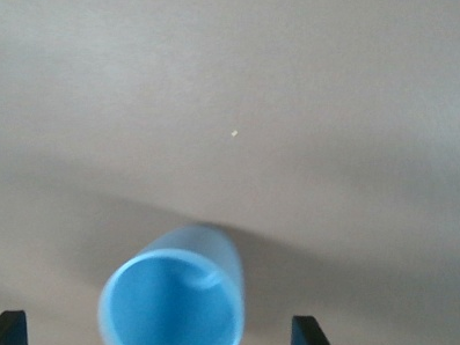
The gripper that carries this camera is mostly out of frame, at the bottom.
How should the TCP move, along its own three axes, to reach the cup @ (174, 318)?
1 millimeter right, 53 millimeters down, 141 millimeters forward.

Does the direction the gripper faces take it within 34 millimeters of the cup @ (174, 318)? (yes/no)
No.

